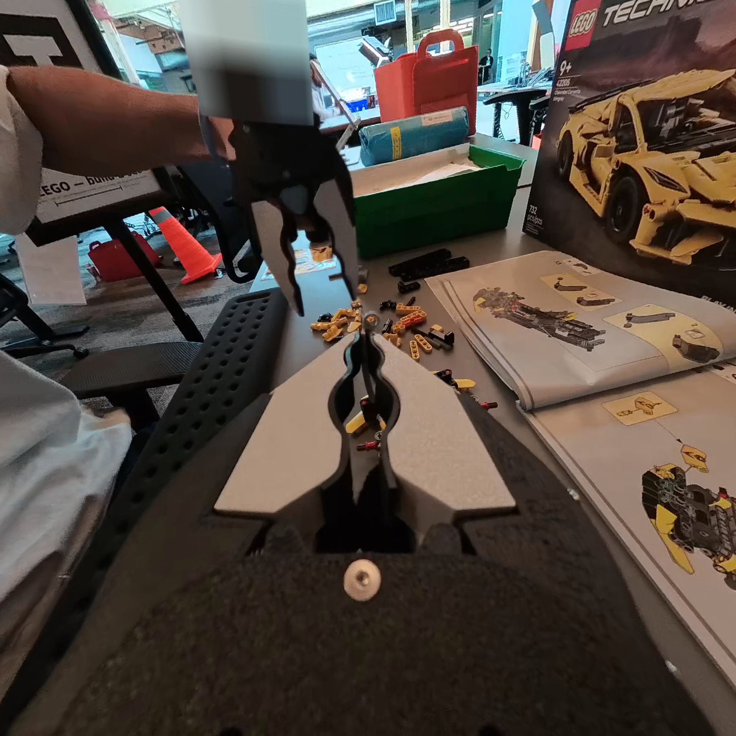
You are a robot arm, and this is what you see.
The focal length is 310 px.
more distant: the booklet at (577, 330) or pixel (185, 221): Pixel (185, 221)
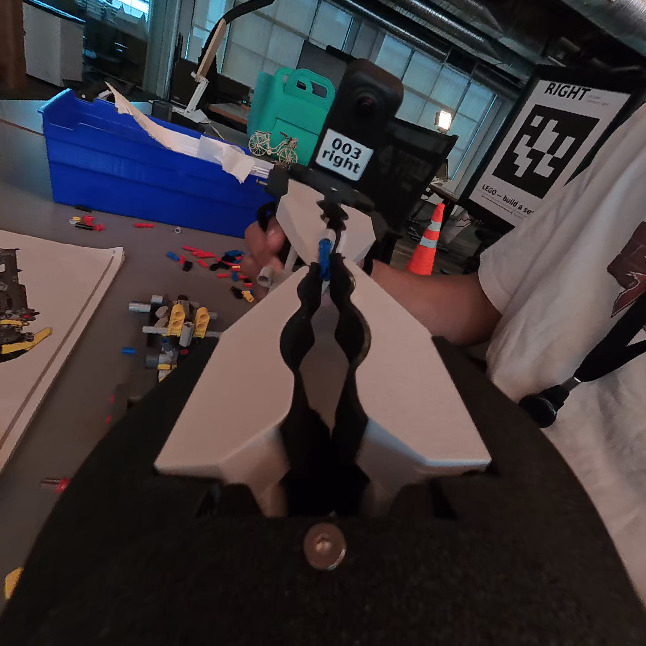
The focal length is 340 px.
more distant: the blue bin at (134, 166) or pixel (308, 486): The blue bin at (134, 166)
